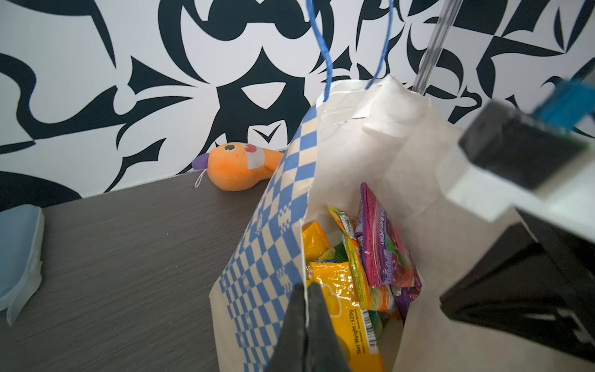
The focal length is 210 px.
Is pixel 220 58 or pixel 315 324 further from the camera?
pixel 220 58

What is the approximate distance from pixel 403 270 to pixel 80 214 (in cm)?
58.9

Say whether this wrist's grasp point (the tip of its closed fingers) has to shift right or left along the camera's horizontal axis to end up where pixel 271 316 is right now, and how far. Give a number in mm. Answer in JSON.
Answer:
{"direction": "left", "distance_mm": 18}

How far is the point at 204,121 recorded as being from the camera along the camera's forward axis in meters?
0.506

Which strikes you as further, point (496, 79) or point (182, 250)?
point (496, 79)

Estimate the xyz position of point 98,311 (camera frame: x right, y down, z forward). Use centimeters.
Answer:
(-29.7, 17.9, 30.0)

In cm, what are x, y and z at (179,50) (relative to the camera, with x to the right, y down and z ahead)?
(-24.4, -23.8, 40.8)

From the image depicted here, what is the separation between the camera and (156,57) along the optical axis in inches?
15.66

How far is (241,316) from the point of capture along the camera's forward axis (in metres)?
0.161

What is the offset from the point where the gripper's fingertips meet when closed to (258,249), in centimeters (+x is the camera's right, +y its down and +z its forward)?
(-2.6, -1.3, 2.5)

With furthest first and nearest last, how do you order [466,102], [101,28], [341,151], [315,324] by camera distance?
[466,102], [101,28], [341,151], [315,324]

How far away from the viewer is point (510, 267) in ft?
0.388

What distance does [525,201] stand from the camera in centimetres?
9.1

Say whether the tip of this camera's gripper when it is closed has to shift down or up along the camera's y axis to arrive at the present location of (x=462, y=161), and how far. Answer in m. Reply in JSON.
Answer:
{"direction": "up", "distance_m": 0.058}

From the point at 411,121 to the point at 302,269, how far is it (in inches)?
8.41

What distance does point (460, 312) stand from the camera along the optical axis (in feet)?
0.494

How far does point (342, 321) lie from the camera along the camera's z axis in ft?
0.711

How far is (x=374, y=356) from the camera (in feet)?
0.673

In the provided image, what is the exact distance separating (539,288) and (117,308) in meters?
0.461

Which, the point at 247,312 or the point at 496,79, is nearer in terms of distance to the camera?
the point at 247,312

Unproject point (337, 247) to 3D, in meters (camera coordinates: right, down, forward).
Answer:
(0.046, 0.084, 0.276)

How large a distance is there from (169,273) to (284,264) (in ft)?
1.123

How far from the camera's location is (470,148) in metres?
0.092

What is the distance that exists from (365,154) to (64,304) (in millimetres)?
475

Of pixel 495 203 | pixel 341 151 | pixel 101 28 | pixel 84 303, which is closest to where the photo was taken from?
pixel 495 203

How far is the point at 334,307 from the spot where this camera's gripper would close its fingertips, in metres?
0.152

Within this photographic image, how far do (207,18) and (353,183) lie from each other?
0.408 m
